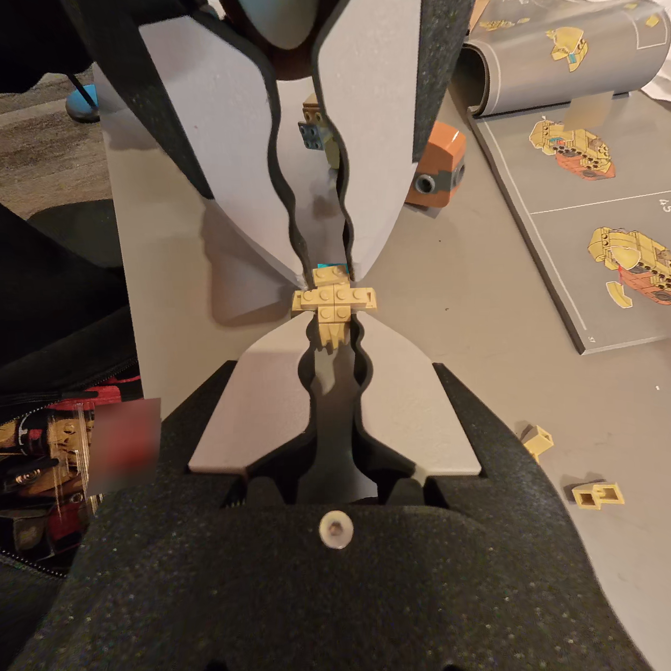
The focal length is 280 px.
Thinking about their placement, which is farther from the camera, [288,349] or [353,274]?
[353,274]

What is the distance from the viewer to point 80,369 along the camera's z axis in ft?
0.57

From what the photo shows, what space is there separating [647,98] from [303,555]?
373 mm

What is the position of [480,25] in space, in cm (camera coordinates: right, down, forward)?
(12.7, -27.1, 24.7)

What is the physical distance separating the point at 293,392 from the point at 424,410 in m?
0.04

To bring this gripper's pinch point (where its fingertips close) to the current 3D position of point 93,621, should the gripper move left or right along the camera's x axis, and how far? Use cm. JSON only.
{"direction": "left", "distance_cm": 3.4}

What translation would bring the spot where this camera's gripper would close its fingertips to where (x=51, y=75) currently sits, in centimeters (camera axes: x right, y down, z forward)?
(-152.8, -139.1, 137.1)

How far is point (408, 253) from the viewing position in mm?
183

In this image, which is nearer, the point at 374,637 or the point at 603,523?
the point at 374,637

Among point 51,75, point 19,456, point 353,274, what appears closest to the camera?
point 353,274

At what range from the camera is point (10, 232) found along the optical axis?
0.552 ft

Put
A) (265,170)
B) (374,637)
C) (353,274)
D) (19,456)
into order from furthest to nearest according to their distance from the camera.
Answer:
(19,456) → (353,274) → (265,170) → (374,637)

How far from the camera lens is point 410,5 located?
6.6 cm

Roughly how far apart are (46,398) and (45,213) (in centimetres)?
30.5

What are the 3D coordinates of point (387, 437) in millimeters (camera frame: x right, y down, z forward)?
(13, 26, 70)

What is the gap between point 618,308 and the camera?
0.543 ft

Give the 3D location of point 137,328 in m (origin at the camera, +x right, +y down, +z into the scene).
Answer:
(-0.118, -0.004, 0.168)

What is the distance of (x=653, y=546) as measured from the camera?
13.1cm

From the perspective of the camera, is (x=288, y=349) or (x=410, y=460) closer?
(x=410, y=460)

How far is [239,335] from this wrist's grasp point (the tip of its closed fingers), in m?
0.06

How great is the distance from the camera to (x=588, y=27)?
190 mm

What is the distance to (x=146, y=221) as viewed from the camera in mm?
192

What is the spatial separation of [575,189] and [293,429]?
0.806 ft

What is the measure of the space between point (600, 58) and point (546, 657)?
12.38 inches

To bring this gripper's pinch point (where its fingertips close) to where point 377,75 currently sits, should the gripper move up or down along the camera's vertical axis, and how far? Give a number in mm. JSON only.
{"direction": "up", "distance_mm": 60}

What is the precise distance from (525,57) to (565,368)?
0.21 meters

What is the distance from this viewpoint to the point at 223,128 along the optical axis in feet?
0.27
